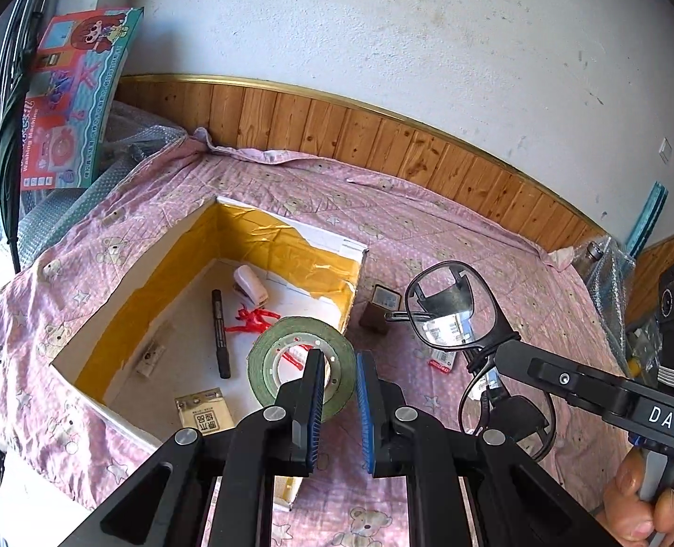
Input: closer to camera: the open cardboard box at pixel 119,289 or the black marker at pixel 220,336?
Output: the open cardboard box
Input: What's the depth to the pink bear-print quilt at pixel 457,242?
Output: 28.1 inches
Input: Where along the depth axis is the tan printed packet at pixel 205,417, counting from the camera?
Output: 9.7 inches
Input: how far between the tan printed packet at pixel 205,417 and the surface at 537,135
Output: 38.2 inches
Input: How far is the open cardboard box at pixel 119,289 away from the pink bear-print quilt at pixel 457,242?
Output: 28.6 inches
Input: Estimate how far from the lens the surface at 266,290 is.
Output: 15.5 inches
